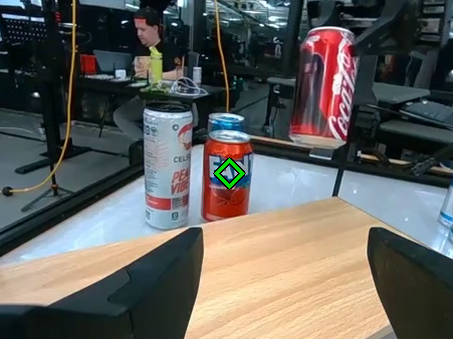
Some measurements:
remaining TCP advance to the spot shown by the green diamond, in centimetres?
Approx. 29 cm.
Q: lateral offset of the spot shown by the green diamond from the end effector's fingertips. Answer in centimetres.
4 cm to the left to line up with the spot shown by the green diamond.
